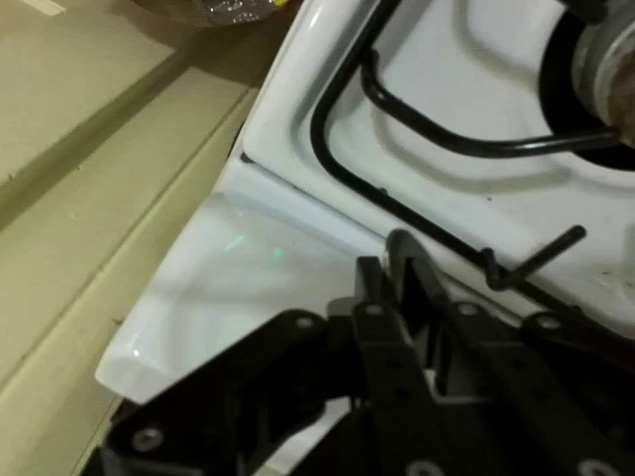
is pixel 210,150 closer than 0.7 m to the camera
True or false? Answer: True.
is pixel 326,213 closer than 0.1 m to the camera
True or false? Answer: False.
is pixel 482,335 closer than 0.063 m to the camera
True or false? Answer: False.
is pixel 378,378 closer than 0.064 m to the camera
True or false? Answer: False.
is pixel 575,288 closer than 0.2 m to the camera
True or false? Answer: False.
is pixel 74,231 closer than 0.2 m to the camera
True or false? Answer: False.
